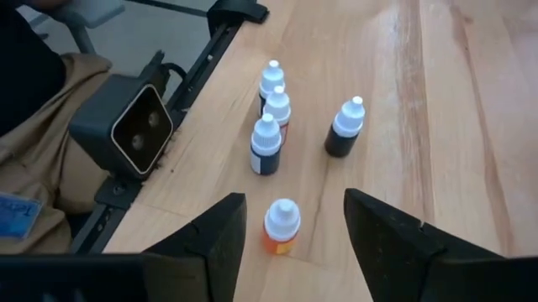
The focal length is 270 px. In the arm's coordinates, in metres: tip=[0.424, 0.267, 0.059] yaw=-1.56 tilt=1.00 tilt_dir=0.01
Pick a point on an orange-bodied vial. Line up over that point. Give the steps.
Orange-bodied vial: pixel (282, 215)
Going straight down, the gripper lands at: (293, 218)
Gap right in the image ≈ -0.005 m
Gap up in the image ≈ 0.000 m
Image right, in the arm's axes = (cos(yaw), sin(yaw)) = (cos(-1.56), sin(-1.56)) = (0.011, -1.000)
Image up, in the arm's axes = (-sin(yaw), cos(yaw)) = (1.000, 0.011)
Move = gap right × image right + gap up × image up = -0.005 × (0.011, -1.000) + 0.000 × (1.000, 0.011) = (0.000, 0.005) m
New position = tip + move = (0.424, 0.267) + (0.000, 0.005) = (0.424, 0.272) m
Distance to move = √(0.000² + 0.005²) = 0.005 m
Lined up before moving (within 0.02 m)? 0.005 < 0.02, so yes
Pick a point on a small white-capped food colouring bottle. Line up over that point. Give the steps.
Small white-capped food colouring bottle: pixel (266, 138)
Going straight down, the gripper lands at: (293, 218)
Gap right in the image ≈ -0.013 m
Gap up in the image ≈ 0.048 m
Image right, in the arm's axes = (cos(yaw), sin(yaw)) = (cos(-1.56), sin(-1.56)) = (0.011, -1.000)
Image up, in the arm's axes = (-sin(yaw), cos(yaw)) = (1.000, 0.011)
Move = gap right × image right + gap up × image up = -0.013 × (0.011, -1.000) + 0.048 × (1.000, 0.011) = (0.048, 0.014) m
New position = tip + move = (0.424, 0.267) + (0.048, 0.014) = (0.472, 0.281) m
Distance to move = √(0.048² + 0.014²) = 0.050 m
Lined up before moving (within 0.02 m)? 0.050 ≥ 0.02, so no
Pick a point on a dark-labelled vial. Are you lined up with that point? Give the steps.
Dark-labelled vial: pixel (345, 130)
Going straight down, the gripper lands at: (293, 218)
Gap right in the image ≈ 0.036 m
Gap up in the image ≈ 0.064 m
Image right, in the arm's axes = (cos(yaw), sin(yaw)) = (cos(-1.56), sin(-1.56)) = (0.011, -1.000)
Image up, in the arm's axes = (-sin(yaw), cos(yaw)) = (1.000, 0.011)
Move = gap right × image right + gap up × image up = 0.036 × (0.011, -1.000) + 0.064 × (1.000, 0.011) = (0.064, -0.035) m
New position = tip + move = (0.424, 0.267) + (0.064, -0.035) = (0.488, 0.232) m
Distance to move = √(0.064² + (-0.035)²) = 0.073 m
Lined up (within 0.02 m)? 0.073 ≥ 0.02, so no
